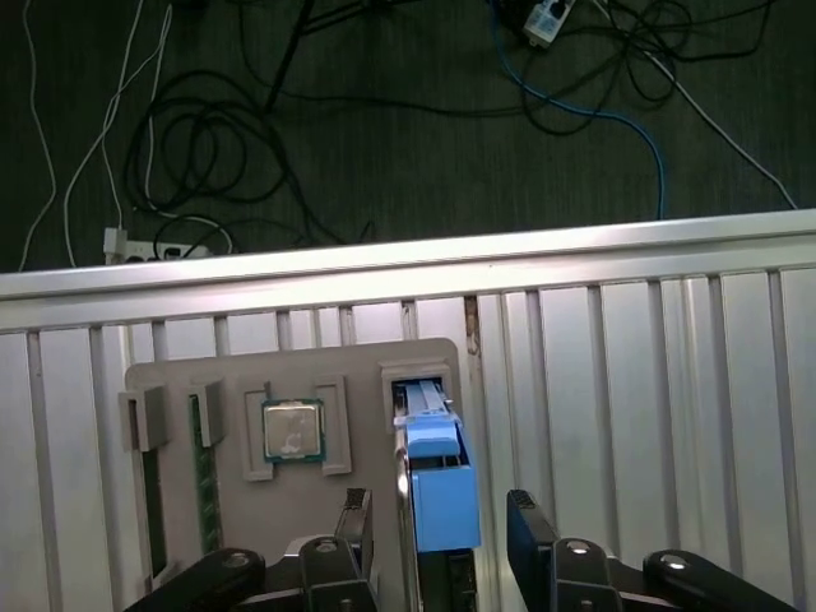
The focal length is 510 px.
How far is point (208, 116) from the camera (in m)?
1.17
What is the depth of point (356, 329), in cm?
32.2
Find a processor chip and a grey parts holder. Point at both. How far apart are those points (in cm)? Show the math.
Processor chip: pixel (293, 421), depth ≈ 29.9 cm
Grey parts holder: pixel (270, 504), depth ≈ 30.9 cm
Offset across the image ≈ 5.6 cm
Depth offset = 30.9 - 29.9 = 1.0 cm
Total distance = sqrt(offset across the image^2 + depth offset^2) = sqrt(5.6^2 + 1.0^2) = 5.7 cm
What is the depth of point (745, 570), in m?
0.33
